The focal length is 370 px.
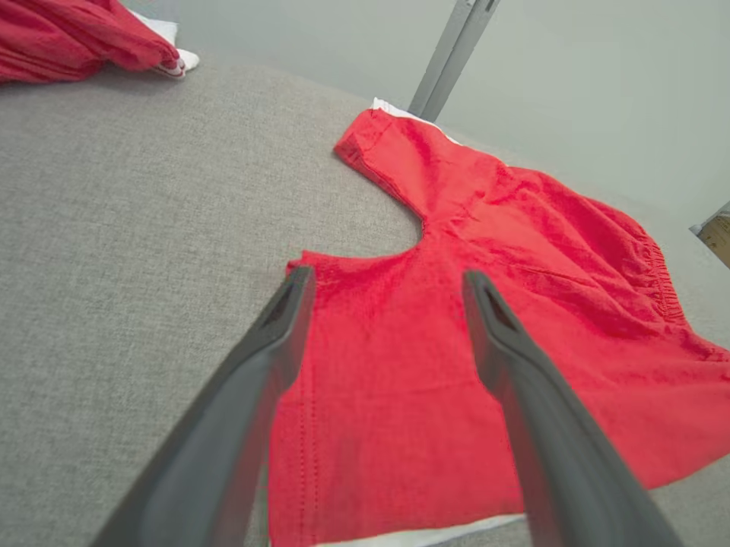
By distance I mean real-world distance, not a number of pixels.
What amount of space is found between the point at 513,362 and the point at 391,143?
0.281 meters

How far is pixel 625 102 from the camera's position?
0.735m

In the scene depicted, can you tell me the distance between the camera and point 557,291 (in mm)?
259

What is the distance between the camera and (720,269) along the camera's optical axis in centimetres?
47.7

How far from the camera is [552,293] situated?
26.0 cm

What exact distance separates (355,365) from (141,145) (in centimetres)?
17.9

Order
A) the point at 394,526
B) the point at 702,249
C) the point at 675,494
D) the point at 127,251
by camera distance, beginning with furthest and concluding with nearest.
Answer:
the point at 702,249 → the point at 675,494 → the point at 127,251 → the point at 394,526

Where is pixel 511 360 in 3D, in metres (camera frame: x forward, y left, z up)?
(0.074, -0.029, -0.017)

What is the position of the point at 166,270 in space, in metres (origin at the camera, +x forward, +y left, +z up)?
(0.175, 0.092, 0.002)

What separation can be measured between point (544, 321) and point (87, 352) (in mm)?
247

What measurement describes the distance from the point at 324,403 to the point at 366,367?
27 millimetres

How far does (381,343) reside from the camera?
18.5 centimetres

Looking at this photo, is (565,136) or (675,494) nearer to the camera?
(675,494)

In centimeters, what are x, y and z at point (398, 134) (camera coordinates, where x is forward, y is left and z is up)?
(34.3, -3.1, 13.1)

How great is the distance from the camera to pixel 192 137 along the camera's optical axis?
0.780 ft

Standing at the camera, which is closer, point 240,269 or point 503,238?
point 240,269

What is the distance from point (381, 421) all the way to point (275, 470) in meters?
0.047

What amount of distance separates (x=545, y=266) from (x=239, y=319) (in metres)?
0.208

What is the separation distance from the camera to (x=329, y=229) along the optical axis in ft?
0.749

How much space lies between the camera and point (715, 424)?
0.198 metres

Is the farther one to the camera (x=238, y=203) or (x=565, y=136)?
(x=565, y=136)

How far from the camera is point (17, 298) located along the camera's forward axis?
14.5cm

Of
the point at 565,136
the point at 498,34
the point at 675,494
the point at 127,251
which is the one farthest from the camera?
the point at 565,136
